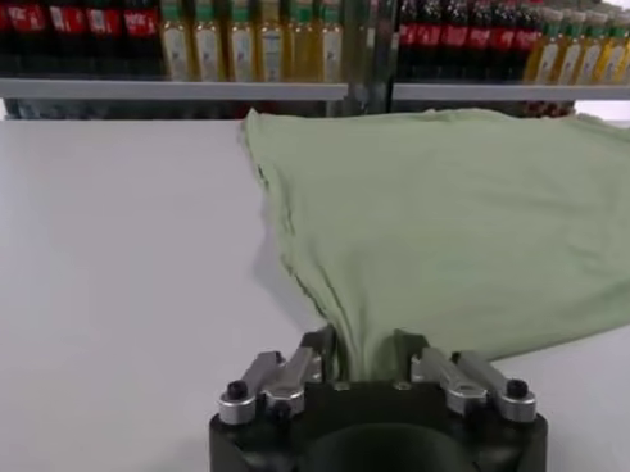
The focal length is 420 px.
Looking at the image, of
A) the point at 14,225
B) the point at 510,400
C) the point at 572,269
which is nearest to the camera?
the point at 510,400

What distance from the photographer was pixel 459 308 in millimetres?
266

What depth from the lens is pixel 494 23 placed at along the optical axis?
108.4cm

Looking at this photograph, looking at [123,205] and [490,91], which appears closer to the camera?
[123,205]

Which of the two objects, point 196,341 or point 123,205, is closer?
point 196,341

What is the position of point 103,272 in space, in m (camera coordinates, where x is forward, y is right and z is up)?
(0.281, -0.137, -0.024)

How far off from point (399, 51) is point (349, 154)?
0.74 meters

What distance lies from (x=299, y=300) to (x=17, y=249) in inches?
7.86

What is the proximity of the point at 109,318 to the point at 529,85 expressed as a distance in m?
1.27

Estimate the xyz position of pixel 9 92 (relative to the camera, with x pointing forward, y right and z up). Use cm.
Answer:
(93.8, -65.2, 30.5)

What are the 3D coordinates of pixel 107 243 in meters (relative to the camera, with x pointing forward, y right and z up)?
(0.310, -0.148, -0.005)

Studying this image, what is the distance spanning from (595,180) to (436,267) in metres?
0.27

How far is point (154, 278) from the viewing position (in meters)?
0.28

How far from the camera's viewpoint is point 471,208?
363mm

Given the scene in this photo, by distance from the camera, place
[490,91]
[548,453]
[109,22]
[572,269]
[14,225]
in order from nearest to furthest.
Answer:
[548,453] → [572,269] → [14,225] → [109,22] → [490,91]

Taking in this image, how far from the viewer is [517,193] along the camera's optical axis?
1.289 feet

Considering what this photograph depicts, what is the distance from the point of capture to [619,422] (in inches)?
7.59

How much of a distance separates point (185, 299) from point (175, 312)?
0.01 metres

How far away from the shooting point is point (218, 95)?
1.02 metres

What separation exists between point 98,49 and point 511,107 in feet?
3.99

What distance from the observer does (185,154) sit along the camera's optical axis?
0.45 metres

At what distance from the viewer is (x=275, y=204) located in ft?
1.16

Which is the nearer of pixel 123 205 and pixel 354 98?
pixel 123 205
